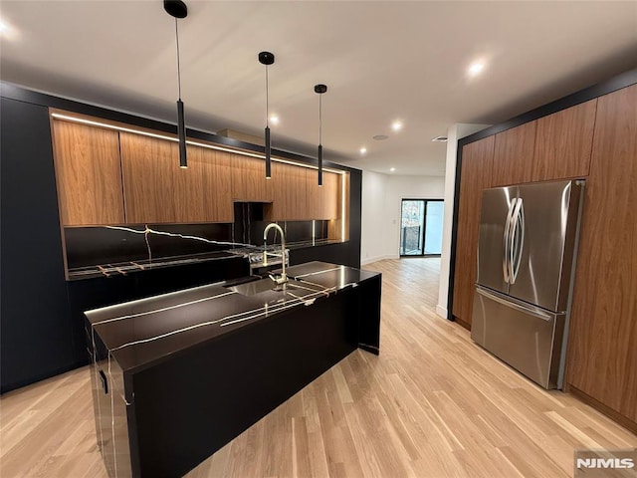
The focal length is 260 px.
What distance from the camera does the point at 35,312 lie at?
226 cm

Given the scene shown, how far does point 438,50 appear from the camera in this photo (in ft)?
6.26

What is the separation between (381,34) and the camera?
1744 millimetres

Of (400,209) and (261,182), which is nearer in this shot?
(261,182)

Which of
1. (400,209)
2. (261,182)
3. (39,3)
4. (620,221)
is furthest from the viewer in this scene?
(400,209)

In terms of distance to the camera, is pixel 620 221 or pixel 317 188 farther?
pixel 317 188

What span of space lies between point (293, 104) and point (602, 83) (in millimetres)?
2569

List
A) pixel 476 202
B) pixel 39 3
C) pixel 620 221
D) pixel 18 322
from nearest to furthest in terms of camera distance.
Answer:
pixel 39 3, pixel 620 221, pixel 18 322, pixel 476 202

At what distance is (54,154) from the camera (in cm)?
229

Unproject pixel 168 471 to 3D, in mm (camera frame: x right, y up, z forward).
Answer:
(-823, -1276, 1437)

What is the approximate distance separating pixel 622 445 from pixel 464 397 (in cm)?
91

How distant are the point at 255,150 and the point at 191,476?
355cm

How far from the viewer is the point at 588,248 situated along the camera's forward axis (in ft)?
6.70

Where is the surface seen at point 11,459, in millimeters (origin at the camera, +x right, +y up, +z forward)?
(-1890, -1357, 1610)

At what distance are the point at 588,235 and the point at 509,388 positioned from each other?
1.44m

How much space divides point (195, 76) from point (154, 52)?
0.37m

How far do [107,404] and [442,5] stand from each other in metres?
2.79

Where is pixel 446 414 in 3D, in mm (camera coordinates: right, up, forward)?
(974, -1337, 1991)

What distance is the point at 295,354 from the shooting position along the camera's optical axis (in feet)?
7.13

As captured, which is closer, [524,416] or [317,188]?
[524,416]

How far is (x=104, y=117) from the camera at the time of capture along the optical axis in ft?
8.24

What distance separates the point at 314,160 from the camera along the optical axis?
4.77 metres

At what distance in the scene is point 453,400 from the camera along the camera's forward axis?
2.14 metres
